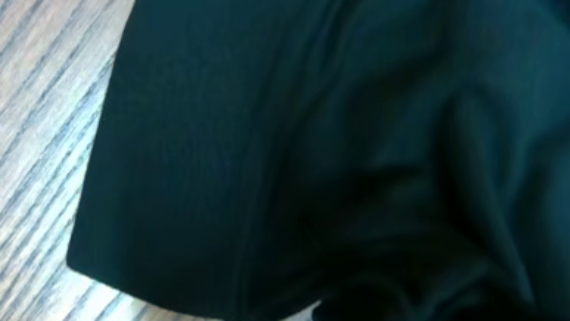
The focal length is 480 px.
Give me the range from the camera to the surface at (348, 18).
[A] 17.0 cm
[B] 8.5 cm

A

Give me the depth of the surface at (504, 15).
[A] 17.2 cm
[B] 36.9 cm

A

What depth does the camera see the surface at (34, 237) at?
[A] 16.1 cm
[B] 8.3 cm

A

